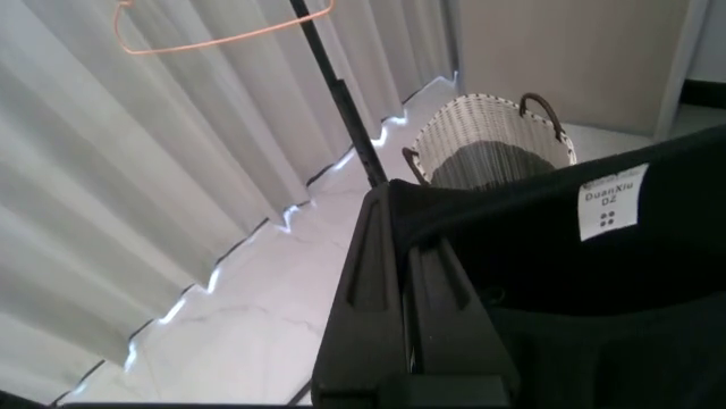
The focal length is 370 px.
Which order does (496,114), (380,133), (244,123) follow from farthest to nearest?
(380,133), (244,123), (496,114)

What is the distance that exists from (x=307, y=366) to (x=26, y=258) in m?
0.854

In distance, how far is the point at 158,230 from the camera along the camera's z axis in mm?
1221

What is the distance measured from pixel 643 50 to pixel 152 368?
1948mm

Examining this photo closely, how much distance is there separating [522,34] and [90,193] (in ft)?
5.132

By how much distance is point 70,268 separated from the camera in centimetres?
110.9

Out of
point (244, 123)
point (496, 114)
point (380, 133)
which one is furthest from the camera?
point (380, 133)

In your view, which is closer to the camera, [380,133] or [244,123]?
[244,123]

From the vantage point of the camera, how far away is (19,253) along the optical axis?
3.295 feet

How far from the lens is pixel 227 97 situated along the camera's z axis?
3.859 feet

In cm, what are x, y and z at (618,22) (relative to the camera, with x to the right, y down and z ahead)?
(82.1, -58.6, 116.6)

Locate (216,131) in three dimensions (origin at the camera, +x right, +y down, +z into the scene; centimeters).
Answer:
(-48.2, -24.9, 122.6)

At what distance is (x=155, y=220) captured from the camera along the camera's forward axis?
3.945 feet

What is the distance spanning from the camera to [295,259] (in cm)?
144.1

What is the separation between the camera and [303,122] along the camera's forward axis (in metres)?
1.458

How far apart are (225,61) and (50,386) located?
1.202 metres

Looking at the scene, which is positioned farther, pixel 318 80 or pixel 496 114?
pixel 318 80

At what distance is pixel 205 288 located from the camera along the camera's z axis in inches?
57.21

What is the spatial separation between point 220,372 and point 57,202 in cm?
69.9

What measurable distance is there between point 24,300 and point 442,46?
171.0cm

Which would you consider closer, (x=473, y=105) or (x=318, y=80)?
(x=473, y=105)

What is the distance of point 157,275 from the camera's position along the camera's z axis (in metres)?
1.309

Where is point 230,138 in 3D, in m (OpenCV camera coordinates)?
(-0.449, -0.235, 1.273)
